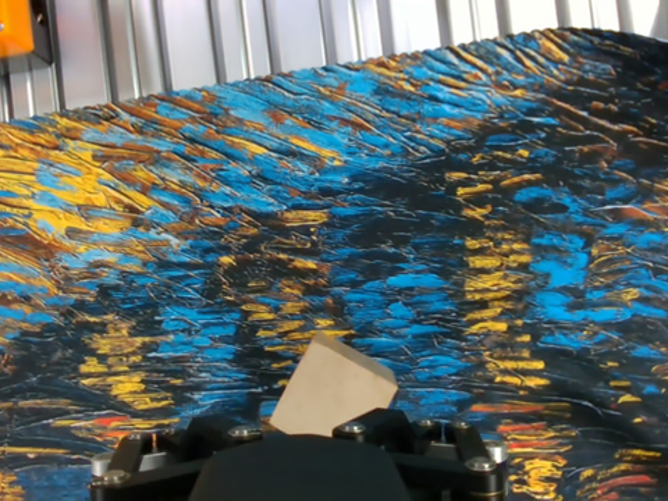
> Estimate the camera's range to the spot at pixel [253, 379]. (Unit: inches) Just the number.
17.5
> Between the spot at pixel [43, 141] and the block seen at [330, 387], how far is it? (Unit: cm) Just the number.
27.5
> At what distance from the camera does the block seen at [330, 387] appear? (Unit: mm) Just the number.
383
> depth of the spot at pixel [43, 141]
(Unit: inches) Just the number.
17.8
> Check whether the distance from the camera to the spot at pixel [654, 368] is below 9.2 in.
no
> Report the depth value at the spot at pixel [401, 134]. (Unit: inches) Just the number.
17.5
